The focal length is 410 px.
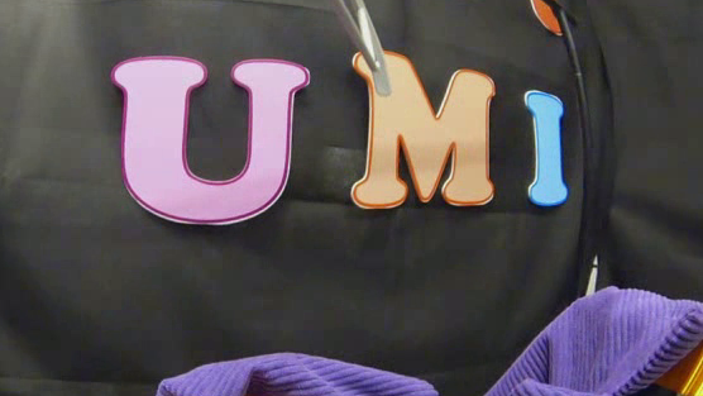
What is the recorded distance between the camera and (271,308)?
1.905 ft

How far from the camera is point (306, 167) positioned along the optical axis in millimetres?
606

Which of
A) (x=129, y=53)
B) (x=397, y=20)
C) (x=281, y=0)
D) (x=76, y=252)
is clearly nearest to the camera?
(x=76, y=252)

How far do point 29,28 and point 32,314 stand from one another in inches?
20.35

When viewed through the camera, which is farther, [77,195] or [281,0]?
[281,0]

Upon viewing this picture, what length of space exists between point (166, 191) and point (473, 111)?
568 millimetres

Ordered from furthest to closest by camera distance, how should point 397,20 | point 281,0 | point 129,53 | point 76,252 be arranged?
point 397,20, point 281,0, point 129,53, point 76,252

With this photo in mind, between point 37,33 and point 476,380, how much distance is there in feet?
3.50

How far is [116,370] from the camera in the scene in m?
0.47

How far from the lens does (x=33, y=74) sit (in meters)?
0.43

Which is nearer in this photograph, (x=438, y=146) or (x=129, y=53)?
(x=129, y=53)

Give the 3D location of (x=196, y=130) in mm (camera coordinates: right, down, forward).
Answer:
(-220, -113, 545)

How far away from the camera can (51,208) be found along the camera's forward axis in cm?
43.6

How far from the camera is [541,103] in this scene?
0.82 m

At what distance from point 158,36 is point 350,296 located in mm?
560

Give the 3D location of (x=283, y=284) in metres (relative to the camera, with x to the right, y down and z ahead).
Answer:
(-0.098, 0.147, 0.589)

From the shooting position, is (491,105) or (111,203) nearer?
(111,203)

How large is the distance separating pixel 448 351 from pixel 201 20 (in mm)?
780

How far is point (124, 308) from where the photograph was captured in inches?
18.96

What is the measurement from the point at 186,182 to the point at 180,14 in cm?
31.5

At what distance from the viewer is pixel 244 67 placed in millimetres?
569

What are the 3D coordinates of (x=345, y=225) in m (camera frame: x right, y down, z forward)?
(-0.008, 0.049, 0.631)

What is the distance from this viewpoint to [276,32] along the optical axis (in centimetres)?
59.7
